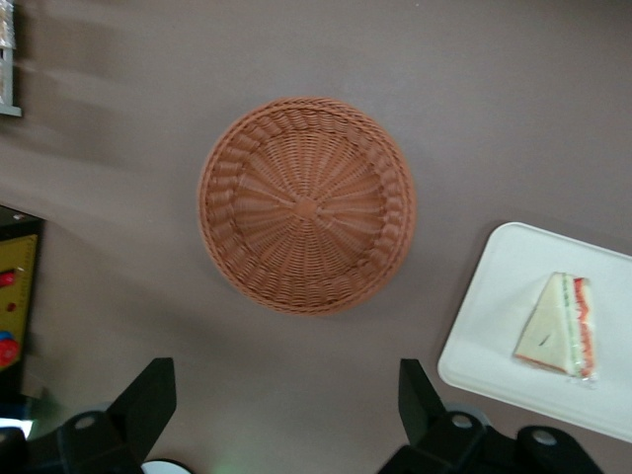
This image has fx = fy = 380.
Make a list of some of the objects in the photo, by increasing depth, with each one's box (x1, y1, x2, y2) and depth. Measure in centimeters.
- white tray: [438, 222, 632, 442]; 54.6 cm
- brown wicker basket: [198, 98, 416, 315]; 54.8 cm
- black yellow control box: [0, 206, 43, 394]; 56.6 cm

